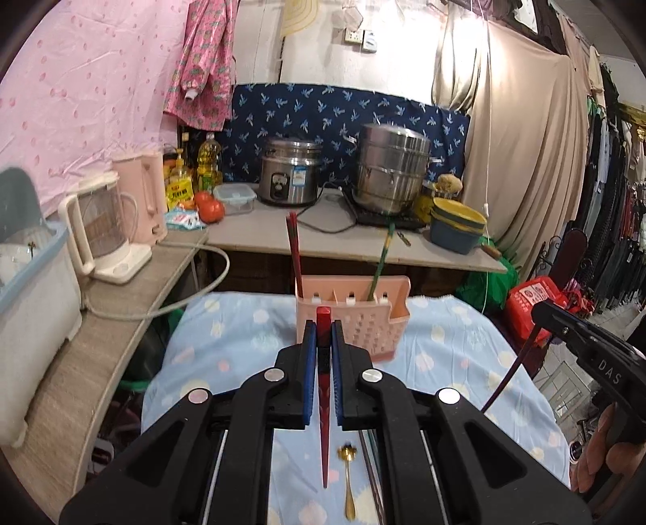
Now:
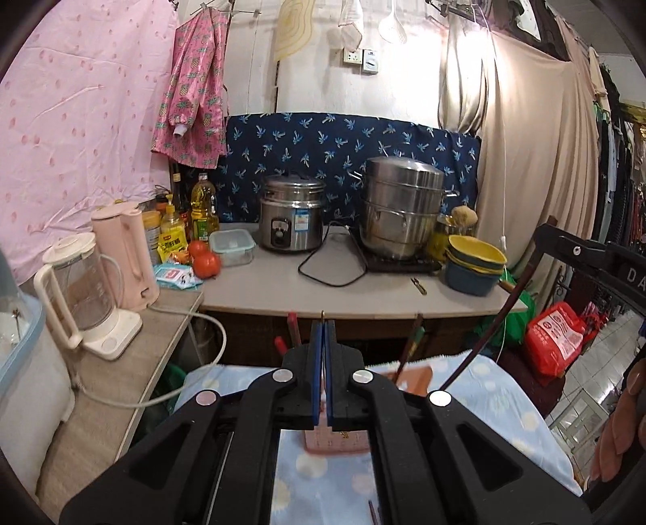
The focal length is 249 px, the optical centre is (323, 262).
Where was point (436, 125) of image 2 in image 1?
[429, 102]
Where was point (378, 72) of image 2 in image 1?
[377, 51]
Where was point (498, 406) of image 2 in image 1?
[475, 341]
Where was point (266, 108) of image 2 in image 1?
[270, 79]
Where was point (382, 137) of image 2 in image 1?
[377, 109]
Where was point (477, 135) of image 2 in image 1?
[467, 114]
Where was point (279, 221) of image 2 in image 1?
[278, 176]
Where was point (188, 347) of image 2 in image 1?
[189, 286]
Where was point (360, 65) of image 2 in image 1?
[360, 44]
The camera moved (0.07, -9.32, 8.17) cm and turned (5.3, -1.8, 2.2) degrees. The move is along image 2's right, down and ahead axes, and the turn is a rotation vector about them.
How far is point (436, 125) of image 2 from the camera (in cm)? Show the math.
Match in image 1: (429, 102)
Lens distortion: too large to triangulate
Estimated depth ≈ 105.0 cm
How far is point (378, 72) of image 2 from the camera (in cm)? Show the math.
Match in image 1: (377, 51)
Lens distortion: too large to triangulate
Estimated depth ≈ 92.4 cm
